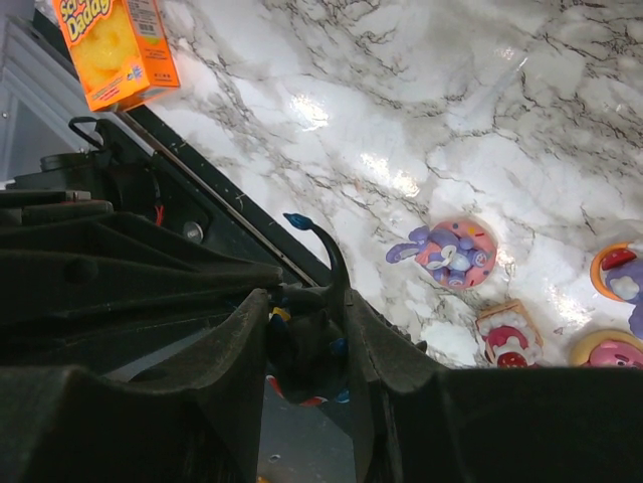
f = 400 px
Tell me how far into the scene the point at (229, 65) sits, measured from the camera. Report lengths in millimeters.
The point at (229, 65) sits about 400 mm away.
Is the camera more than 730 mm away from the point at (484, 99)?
No
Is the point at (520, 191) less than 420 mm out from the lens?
Yes
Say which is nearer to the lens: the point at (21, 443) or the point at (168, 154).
It's the point at (21, 443).
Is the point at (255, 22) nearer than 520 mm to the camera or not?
Yes
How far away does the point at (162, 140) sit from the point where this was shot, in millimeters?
Estimated at 471 mm.
